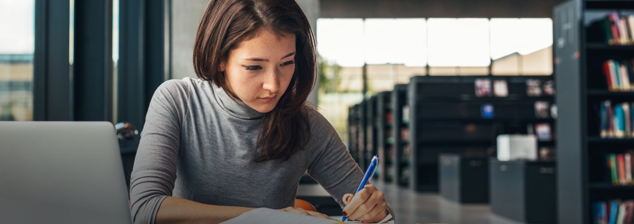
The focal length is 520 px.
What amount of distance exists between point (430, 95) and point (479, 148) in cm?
128

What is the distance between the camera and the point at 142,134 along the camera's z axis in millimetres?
1023

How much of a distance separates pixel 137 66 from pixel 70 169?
289 cm

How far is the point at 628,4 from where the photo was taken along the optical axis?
4.25 m

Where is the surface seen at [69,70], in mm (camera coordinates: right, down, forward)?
(-1076, -181, 2277)

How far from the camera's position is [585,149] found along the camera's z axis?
4125 millimetres

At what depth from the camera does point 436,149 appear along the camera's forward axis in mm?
8695

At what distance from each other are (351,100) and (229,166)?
47.6 ft

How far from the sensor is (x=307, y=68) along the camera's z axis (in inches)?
46.1

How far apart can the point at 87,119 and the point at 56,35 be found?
44 centimetres

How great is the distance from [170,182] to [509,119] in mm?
8142

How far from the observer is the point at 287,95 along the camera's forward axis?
116cm

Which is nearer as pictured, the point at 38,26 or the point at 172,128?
the point at 172,128

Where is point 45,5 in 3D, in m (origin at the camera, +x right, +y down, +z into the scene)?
(-1.13, -0.44, 2.18)

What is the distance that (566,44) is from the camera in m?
4.37

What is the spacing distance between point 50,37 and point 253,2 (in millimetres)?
1532

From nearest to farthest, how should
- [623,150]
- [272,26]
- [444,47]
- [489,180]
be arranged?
[272,26] < [623,150] < [489,180] < [444,47]

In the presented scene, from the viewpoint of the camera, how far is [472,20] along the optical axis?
1472 cm

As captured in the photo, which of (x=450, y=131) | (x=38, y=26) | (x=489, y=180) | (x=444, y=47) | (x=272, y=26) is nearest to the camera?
(x=272, y=26)

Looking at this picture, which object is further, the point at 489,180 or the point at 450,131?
the point at 450,131

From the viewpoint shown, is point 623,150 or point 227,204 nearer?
point 227,204

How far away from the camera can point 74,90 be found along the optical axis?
7.89 ft

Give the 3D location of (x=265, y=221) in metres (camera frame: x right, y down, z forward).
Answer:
(-0.06, 0.14, 0.66)
